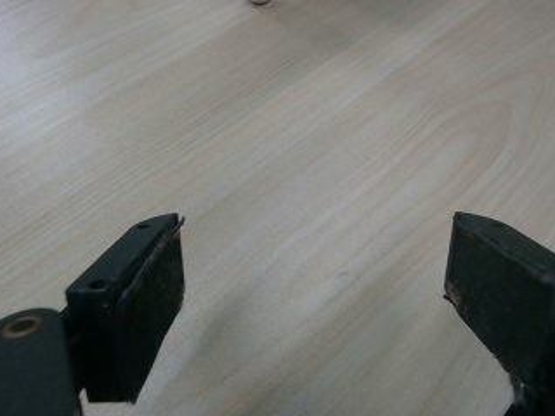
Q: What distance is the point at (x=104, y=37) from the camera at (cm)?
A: 19.7cm
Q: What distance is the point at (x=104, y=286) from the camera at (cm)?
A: 6.6cm
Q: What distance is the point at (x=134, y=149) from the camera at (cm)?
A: 15.6cm
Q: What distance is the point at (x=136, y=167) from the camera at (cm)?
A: 15.2cm
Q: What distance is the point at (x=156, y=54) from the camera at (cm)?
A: 18.8cm
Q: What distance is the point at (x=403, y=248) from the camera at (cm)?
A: 12.9cm
